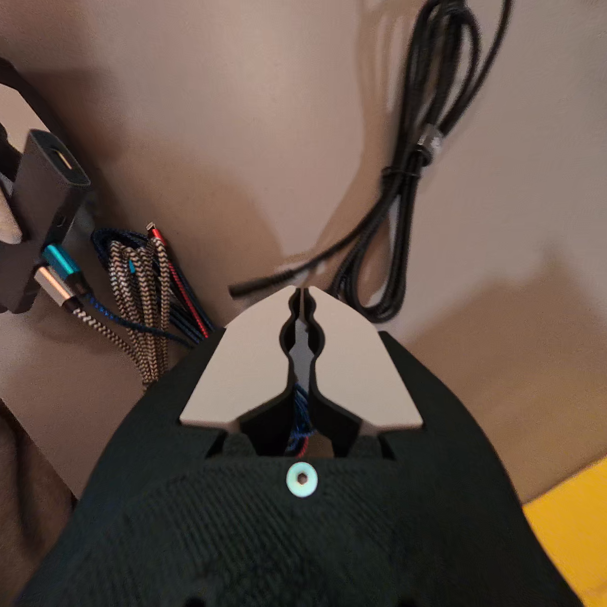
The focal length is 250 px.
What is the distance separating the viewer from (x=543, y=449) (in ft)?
0.559

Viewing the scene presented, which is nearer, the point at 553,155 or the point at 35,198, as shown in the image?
the point at 35,198

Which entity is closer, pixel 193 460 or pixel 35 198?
pixel 193 460

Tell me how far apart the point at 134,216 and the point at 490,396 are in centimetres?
26.8

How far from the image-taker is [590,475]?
0.165 m

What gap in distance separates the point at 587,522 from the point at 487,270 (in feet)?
0.505

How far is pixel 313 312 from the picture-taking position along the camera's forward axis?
0.107m

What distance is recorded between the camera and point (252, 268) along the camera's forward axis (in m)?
0.171

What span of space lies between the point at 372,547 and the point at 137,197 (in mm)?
210

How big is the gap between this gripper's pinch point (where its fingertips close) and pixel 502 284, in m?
0.129

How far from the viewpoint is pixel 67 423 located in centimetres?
18.6

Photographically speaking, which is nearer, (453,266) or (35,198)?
(35,198)

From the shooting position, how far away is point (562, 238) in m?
0.159

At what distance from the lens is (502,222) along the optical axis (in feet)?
0.526

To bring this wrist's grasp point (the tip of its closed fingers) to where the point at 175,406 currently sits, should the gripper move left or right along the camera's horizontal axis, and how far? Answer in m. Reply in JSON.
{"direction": "left", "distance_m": 0.034}

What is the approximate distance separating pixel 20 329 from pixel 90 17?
0.695 ft

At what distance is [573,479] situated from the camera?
0.552ft

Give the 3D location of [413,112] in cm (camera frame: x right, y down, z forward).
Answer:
(6.5, -11.4, 15.2)

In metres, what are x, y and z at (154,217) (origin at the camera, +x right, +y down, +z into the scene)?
(-0.100, -0.058, 0.171)

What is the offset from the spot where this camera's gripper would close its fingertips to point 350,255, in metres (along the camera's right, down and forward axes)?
(0.030, -0.023, 0.014)

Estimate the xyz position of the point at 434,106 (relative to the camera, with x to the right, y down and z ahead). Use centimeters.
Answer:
(7.7, -11.6, 14.9)

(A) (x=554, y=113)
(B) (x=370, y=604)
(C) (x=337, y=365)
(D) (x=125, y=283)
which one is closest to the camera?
(B) (x=370, y=604)

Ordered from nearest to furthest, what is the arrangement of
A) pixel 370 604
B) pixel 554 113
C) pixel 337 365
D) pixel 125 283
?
pixel 370 604 < pixel 337 365 < pixel 125 283 < pixel 554 113

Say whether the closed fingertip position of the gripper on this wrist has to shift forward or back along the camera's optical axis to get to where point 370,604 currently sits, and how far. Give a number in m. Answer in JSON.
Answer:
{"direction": "back", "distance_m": 0.109}

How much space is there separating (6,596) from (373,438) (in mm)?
313

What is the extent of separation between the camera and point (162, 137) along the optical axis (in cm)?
16.6

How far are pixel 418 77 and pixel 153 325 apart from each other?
20.7cm
